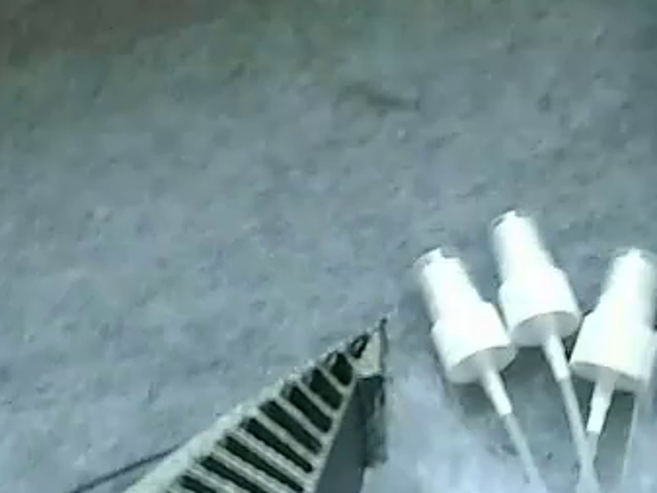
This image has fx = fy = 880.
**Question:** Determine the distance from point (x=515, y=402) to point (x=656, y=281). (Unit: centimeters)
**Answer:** 5.5

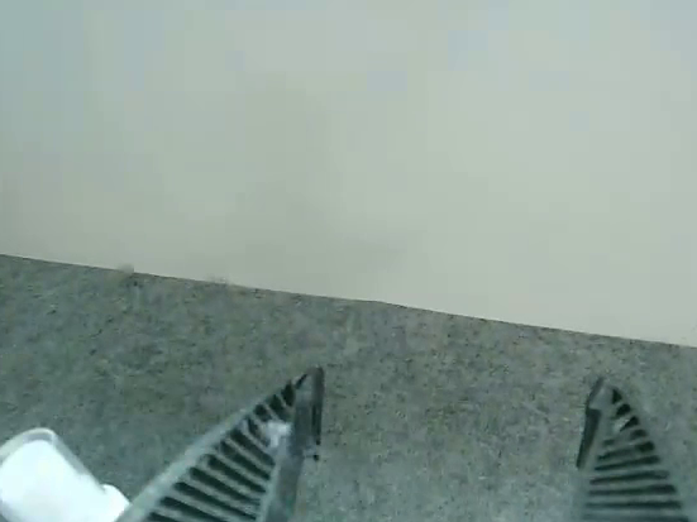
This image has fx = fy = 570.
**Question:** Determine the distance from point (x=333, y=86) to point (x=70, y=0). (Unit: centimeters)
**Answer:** 12.5

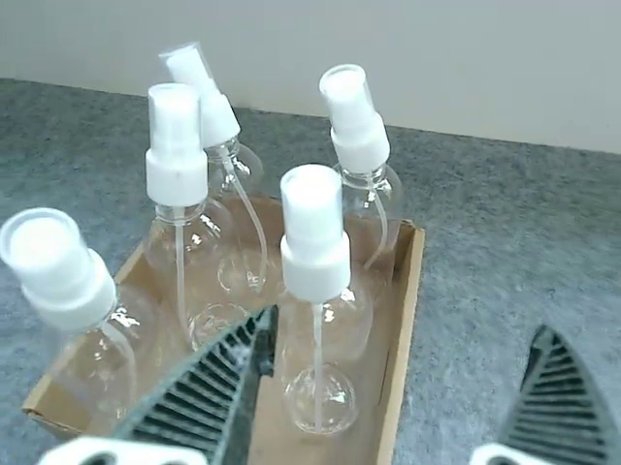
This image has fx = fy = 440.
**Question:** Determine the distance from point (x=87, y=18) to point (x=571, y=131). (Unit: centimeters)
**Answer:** 43.4

